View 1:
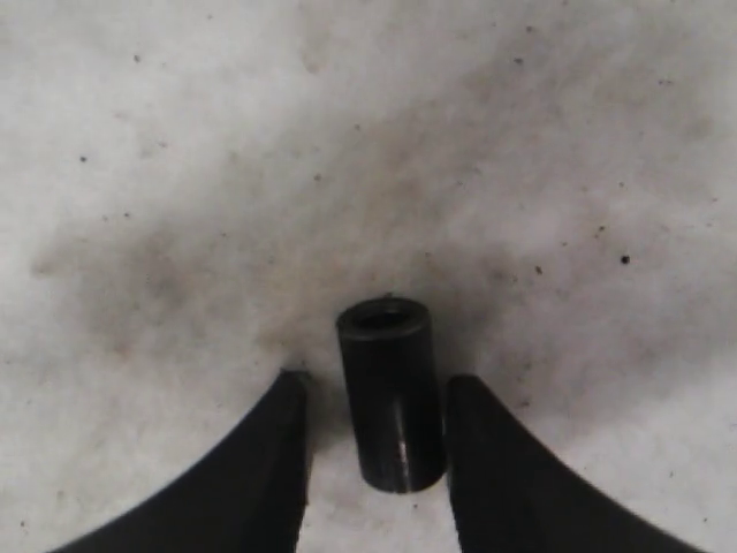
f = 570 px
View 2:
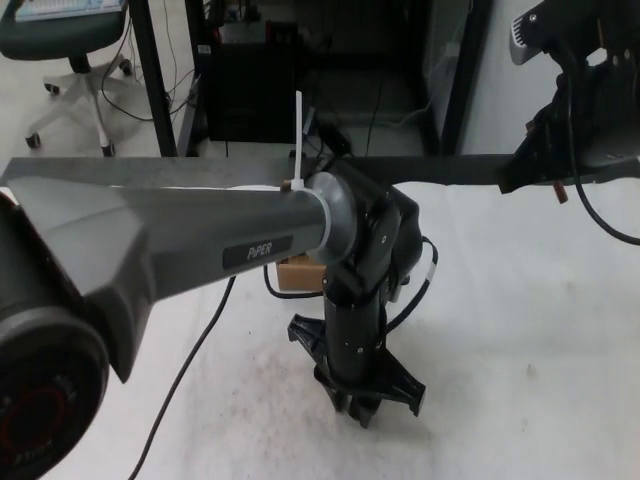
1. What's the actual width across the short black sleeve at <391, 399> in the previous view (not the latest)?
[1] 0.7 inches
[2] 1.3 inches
1
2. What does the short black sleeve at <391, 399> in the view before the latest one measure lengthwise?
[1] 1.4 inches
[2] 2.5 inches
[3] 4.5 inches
1
